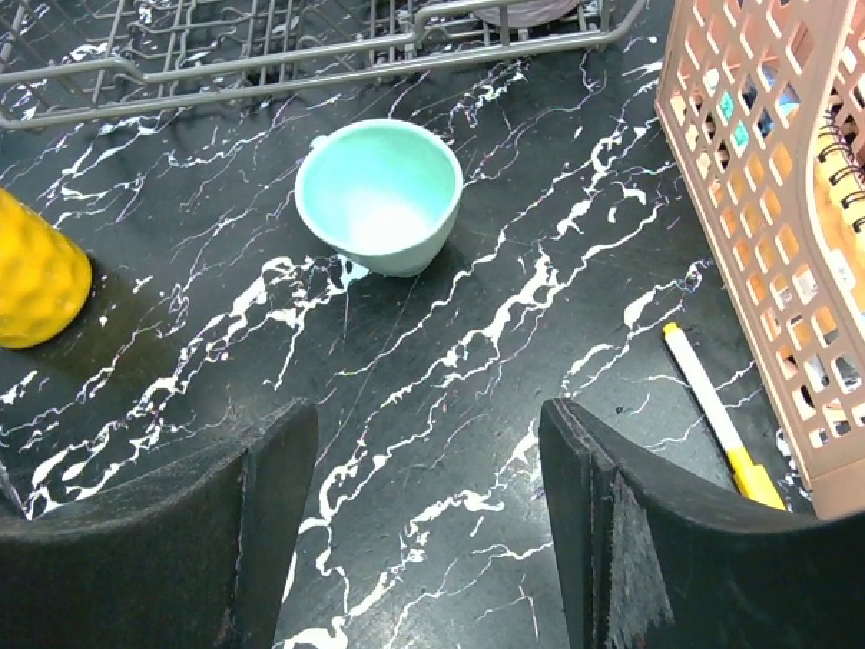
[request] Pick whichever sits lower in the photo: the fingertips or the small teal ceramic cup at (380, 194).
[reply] the fingertips
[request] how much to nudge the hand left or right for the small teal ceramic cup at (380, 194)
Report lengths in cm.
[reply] 3.7 cm left
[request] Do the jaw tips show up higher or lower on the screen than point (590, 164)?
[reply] lower
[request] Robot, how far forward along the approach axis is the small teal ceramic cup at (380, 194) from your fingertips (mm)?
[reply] about 212 mm
